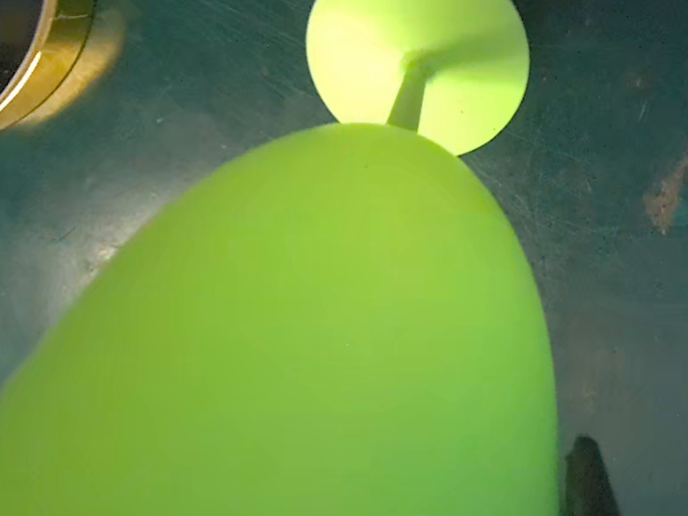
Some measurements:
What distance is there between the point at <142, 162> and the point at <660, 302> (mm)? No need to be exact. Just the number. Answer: 220
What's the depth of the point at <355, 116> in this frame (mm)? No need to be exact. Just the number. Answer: 230
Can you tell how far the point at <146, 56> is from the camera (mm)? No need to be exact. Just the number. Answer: 255
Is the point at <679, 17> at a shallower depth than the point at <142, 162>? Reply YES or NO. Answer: YES
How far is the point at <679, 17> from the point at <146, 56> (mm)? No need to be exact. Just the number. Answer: 206
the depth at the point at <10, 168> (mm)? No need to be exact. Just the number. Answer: 288
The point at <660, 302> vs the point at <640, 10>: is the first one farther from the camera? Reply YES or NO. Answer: YES
